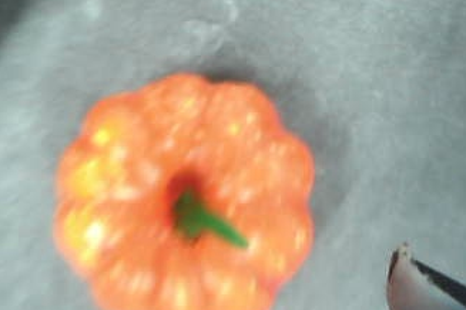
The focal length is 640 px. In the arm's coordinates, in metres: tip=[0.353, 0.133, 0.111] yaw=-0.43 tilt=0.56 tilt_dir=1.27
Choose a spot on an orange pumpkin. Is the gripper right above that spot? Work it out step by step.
Orange pumpkin: at (185, 225)
Where the gripper would land: (178, 267)
Offset right in the image ~ 0.002 m
Offset up in the image ~ 0.012 m
Image right, in the arm's axes = (cos(yaw), sin(yaw)) = (cos(-0.43), sin(-0.43)) = (0.909, -0.417)
Image up, in the arm's axes = (-sin(yaw), cos(yaw)) = (0.417, 0.909)
Move = offset right * image right + offset up * image up = 0.002 * (0.909, -0.417) + 0.012 * (0.417, 0.909) = (0.007, 0.010) m
Target = tip + move = (0.353, 0.133) + (0.007, 0.010) = (0.360, 0.143) m
Length of the move = sqrt(0.007**2 + 0.010**2) = 0.012 m
Lined up (within 0.02 m)? 0.012 < 0.02, so yes
